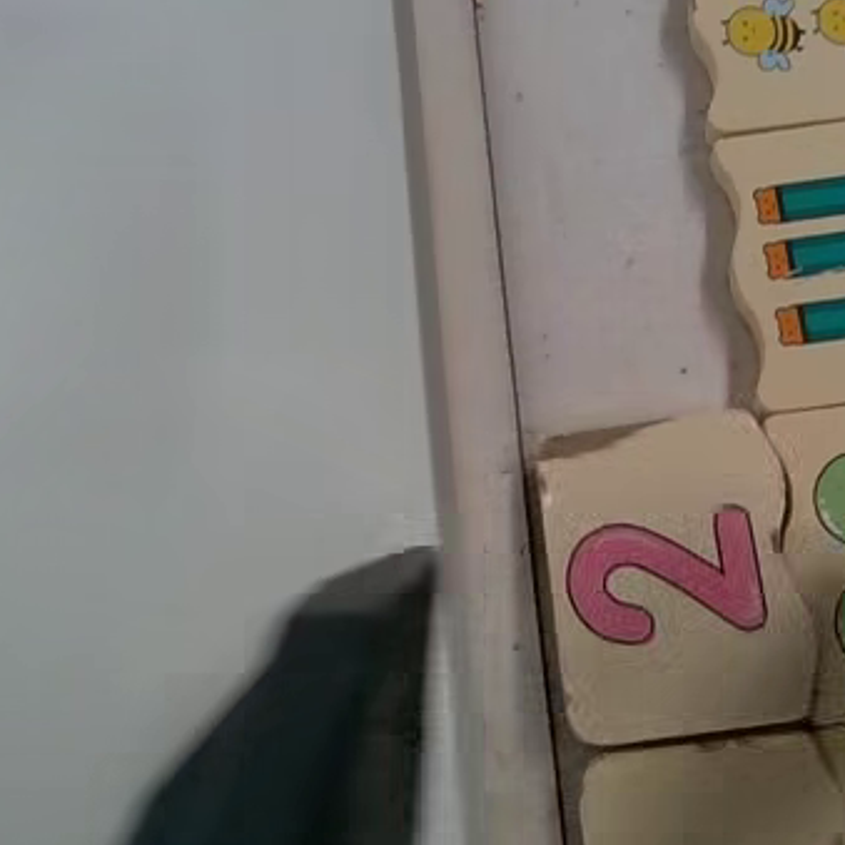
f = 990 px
the number tile seen at (681, 629) width ... 2.7 cm
